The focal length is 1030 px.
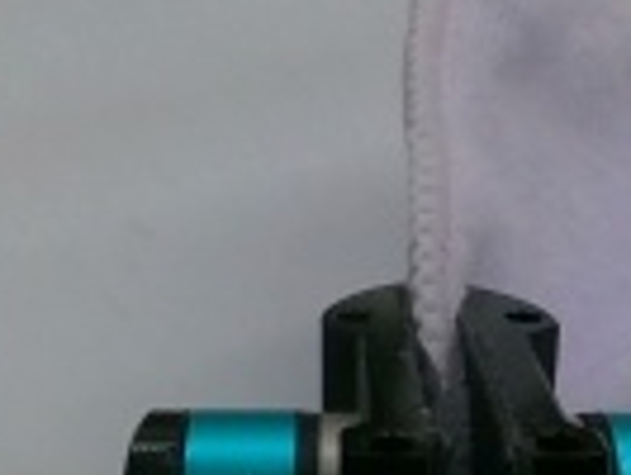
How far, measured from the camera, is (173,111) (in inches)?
8.06

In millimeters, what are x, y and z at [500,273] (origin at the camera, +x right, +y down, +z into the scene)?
(25, 5, 141)

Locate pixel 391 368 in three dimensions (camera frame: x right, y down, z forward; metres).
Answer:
(0.007, 0.011, 0.089)

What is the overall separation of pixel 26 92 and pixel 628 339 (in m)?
0.130

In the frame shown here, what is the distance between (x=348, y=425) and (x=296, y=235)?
101 millimetres

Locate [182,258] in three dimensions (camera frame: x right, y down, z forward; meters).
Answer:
(-0.023, 0.004, 0.180)

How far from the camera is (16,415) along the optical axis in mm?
158

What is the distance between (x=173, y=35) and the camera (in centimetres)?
22.0

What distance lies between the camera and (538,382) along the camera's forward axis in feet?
0.279

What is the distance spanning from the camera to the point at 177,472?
8.1 cm

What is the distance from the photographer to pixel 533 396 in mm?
83

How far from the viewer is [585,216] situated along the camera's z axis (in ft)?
0.511

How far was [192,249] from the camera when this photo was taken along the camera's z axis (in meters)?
0.181

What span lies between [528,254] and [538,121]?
1.17 inches

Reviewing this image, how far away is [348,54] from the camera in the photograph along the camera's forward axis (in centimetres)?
21.6
